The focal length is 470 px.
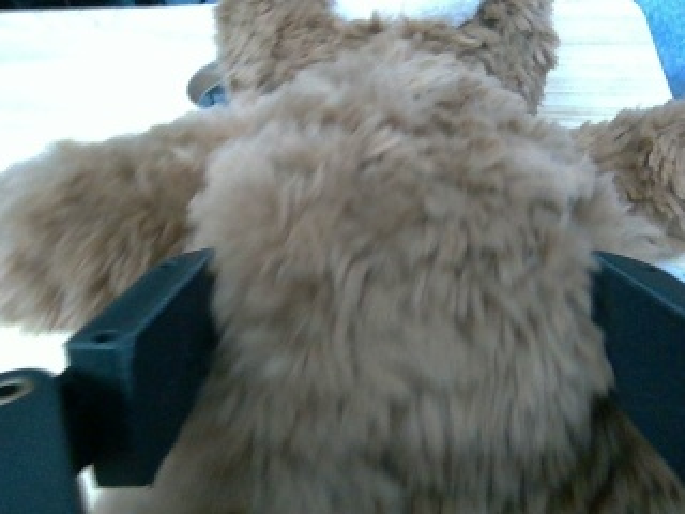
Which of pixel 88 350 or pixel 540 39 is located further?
pixel 540 39

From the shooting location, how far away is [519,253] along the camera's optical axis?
0.272 feet

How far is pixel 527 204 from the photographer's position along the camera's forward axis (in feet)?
0.284

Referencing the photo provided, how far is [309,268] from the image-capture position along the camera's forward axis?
0.084m

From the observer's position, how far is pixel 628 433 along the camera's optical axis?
0.079 meters

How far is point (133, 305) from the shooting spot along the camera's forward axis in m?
0.075

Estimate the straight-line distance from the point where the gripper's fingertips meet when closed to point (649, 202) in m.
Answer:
0.099

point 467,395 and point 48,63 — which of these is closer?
point 467,395

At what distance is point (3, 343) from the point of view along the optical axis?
0.688 ft

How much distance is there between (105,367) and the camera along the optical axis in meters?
0.065

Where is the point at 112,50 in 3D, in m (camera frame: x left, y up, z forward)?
(0.158, 0.142, 0.320)

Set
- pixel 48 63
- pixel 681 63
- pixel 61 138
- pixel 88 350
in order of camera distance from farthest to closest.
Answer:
pixel 681 63
pixel 48 63
pixel 61 138
pixel 88 350

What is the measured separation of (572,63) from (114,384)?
28.2 centimetres

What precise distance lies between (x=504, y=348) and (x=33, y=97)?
1.122ft

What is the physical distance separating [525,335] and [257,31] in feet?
0.498

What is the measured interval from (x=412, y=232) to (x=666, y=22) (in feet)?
4.887

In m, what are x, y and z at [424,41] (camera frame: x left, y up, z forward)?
(-0.028, 0.074, 0.158)

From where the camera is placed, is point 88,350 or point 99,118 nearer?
point 88,350

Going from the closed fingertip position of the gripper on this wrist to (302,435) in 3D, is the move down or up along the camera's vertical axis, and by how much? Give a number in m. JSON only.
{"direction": "down", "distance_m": 0.022}

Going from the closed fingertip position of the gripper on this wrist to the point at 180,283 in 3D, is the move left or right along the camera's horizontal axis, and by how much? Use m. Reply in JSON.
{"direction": "left", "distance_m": 0.038}

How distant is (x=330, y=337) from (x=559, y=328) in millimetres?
40

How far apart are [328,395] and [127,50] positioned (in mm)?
326

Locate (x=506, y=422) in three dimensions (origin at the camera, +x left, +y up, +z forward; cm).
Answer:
(-2.7, -2.7, 7.5)

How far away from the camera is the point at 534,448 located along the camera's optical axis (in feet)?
0.248

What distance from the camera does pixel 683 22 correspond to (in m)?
1.164

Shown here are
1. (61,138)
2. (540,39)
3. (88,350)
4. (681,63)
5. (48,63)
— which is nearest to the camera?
(88,350)

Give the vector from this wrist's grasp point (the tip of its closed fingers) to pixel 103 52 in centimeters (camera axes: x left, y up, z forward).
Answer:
(17.5, 14.7, 20.8)
